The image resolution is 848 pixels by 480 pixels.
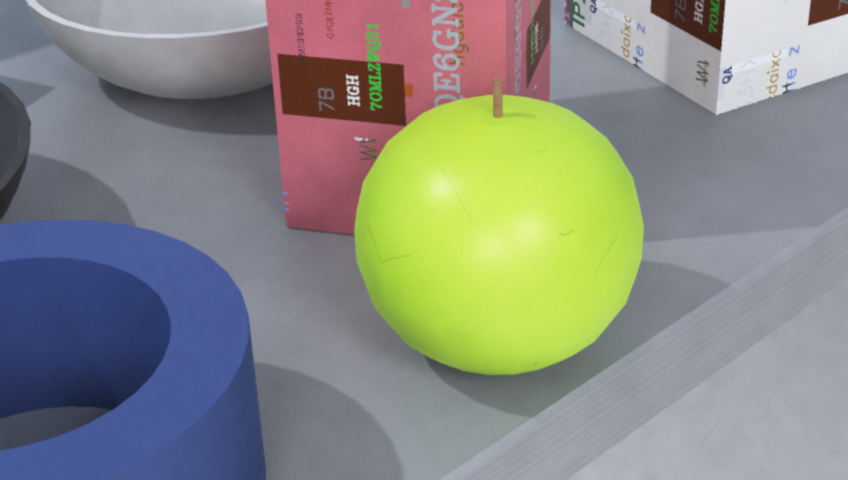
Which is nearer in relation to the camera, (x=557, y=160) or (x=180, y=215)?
(x=557, y=160)

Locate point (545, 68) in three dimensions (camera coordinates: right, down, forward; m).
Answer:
(0.040, -0.057, 0.493)

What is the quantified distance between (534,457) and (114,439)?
126 millimetres

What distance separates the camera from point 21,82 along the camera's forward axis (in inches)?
22.59

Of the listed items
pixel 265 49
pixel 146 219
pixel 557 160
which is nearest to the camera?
pixel 557 160

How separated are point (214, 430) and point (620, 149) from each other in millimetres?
231

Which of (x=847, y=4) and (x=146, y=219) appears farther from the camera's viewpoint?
(x=847, y=4)

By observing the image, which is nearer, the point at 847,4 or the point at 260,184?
the point at 260,184

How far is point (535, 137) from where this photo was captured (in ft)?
1.238

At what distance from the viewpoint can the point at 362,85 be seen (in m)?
0.442

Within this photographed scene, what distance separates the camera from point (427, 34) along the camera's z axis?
427mm

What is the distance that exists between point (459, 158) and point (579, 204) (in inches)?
1.26

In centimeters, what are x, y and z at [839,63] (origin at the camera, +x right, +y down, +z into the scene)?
(15.4, -6.5, 55.3)

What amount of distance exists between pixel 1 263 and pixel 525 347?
0.134m

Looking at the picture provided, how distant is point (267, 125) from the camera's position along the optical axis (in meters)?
0.538

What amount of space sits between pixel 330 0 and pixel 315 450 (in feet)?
0.431

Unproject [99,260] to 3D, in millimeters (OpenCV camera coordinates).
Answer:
(-82, 5, 375)

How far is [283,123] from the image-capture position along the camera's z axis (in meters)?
0.456

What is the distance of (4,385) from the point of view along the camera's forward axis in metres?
0.395

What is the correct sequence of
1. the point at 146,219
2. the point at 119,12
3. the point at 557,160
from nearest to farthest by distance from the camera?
1. the point at 557,160
2. the point at 146,219
3. the point at 119,12

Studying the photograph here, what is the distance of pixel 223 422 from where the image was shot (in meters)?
0.331

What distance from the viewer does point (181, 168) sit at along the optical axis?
0.513 m

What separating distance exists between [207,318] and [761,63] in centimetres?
26.1
